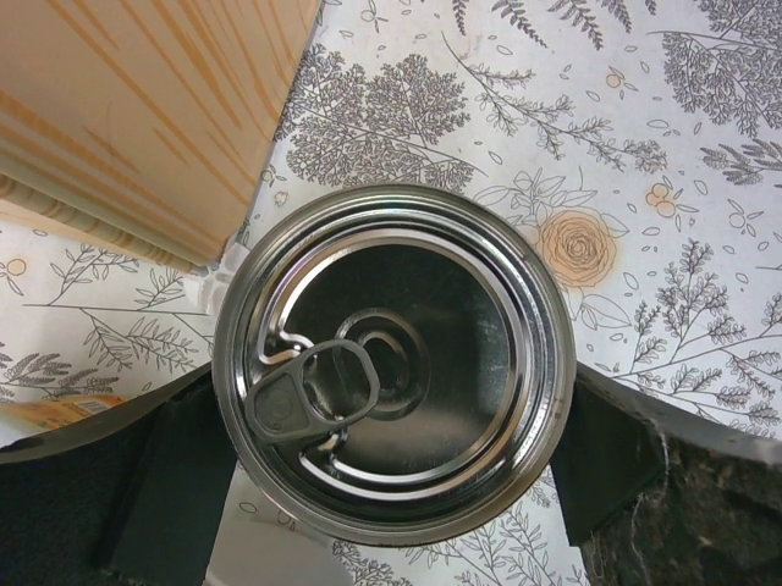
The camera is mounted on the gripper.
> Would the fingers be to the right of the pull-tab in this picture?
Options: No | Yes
Yes
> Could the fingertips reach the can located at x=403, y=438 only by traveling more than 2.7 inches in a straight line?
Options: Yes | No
No
